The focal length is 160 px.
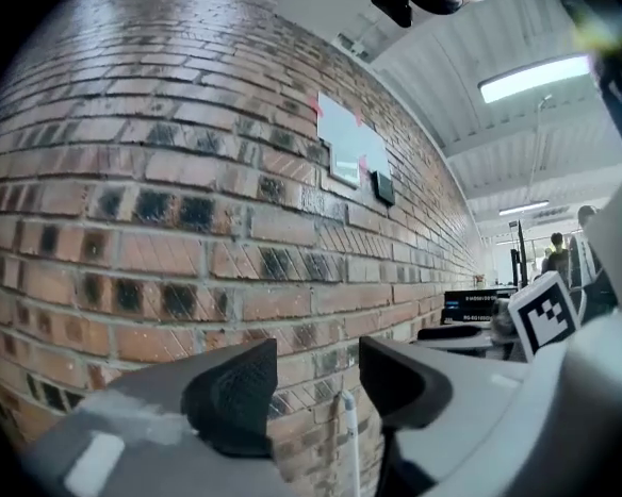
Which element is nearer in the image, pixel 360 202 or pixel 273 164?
pixel 273 164

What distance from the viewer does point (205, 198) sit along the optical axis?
7.93 inches

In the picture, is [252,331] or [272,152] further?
[272,152]

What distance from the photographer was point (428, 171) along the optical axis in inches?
32.04

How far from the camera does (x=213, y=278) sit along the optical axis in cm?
19.4

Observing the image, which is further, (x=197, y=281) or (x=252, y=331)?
(x=252, y=331)

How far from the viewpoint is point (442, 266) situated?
67.3 centimetres

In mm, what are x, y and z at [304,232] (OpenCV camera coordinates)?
(-12, -28, 279)

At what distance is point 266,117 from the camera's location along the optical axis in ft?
0.898

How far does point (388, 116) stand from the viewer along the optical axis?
636 mm

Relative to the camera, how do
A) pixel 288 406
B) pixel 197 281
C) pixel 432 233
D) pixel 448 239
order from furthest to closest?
1. pixel 448 239
2. pixel 432 233
3. pixel 288 406
4. pixel 197 281

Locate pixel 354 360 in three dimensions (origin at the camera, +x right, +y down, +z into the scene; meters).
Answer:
(0.091, 0.237, 0.290)

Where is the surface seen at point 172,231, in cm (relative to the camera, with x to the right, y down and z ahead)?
(-18.1, -2.4, 17.4)

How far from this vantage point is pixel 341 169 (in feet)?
1.151

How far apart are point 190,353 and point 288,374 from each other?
0.152m

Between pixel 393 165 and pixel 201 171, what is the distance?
599 mm

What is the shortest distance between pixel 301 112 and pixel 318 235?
311 millimetres

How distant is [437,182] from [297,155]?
3.620ft

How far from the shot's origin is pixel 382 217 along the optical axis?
16.47 inches

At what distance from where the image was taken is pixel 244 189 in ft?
0.766

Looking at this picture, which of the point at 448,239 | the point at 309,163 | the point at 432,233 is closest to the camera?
the point at 309,163

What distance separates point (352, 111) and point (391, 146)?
8.75 inches

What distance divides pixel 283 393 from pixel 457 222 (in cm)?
169.0
